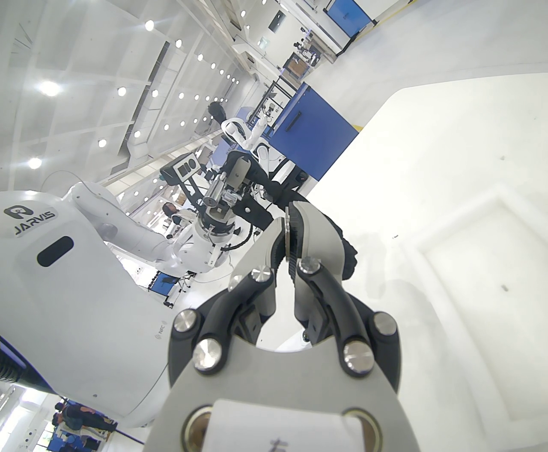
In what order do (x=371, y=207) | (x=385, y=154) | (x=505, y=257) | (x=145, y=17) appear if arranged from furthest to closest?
(x=145, y=17) > (x=385, y=154) > (x=371, y=207) > (x=505, y=257)

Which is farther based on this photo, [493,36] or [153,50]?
[153,50]

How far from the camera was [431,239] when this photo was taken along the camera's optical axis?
1.071 feet

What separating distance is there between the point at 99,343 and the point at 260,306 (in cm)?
41.5

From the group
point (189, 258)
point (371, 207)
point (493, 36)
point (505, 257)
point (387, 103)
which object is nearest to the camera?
point (505, 257)

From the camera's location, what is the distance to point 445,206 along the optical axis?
34.2 cm

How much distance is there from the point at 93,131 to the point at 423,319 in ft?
17.356

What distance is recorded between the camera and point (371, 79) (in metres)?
2.712

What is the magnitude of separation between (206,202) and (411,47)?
3166 mm

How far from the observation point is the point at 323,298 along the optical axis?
3.00 inches

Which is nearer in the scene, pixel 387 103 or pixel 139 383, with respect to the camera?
pixel 139 383

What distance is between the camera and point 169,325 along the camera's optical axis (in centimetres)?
40.8

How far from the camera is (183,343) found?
0.206 feet

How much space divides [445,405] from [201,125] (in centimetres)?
674.7

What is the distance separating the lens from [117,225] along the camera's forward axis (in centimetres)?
52.5

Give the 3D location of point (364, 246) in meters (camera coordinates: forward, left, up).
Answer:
(0.436, -0.182, -0.067)

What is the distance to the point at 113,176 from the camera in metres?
4.571

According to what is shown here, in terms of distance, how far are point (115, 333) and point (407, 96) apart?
938 millimetres

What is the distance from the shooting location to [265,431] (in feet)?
0.139

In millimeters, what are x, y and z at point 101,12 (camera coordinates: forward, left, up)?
(2543, 2569, 2907)

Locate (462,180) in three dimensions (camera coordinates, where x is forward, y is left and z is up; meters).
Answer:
(0.341, -0.312, 0.059)

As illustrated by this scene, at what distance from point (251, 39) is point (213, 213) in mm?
7408
